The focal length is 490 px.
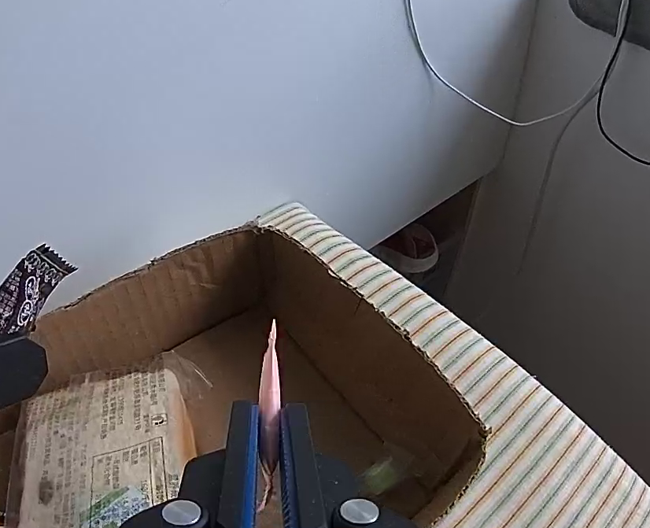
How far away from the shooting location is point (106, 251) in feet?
0.92

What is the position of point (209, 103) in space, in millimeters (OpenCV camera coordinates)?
(-68, -98, 278)

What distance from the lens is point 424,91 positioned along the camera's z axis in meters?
0.43

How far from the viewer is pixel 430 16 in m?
0.37

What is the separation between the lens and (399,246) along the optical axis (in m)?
0.69

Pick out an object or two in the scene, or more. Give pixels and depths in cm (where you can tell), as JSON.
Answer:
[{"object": "cardboard box", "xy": [425, 364], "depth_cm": 19.4}, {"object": "striped cloth", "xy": [574, 467], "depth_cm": 22.0}, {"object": "white panel", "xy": [142, 32], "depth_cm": 22.0}, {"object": "beige wrapped block", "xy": [101, 435], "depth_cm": 17.0}, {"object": "thin pink packet", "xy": [269, 384]}]

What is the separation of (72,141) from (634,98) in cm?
54.7

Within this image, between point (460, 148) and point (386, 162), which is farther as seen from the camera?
point (460, 148)

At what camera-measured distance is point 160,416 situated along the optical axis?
177mm

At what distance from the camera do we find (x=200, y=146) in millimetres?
292

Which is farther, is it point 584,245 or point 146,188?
point 584,245

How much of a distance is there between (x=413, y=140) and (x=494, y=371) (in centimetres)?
27.0

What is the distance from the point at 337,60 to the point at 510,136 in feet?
1.21

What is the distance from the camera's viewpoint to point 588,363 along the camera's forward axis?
25.12 inches

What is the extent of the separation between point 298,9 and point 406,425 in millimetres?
252

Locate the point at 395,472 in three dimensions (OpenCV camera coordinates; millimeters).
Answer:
(35, 95, 209)

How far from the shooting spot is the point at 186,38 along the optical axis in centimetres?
24.1
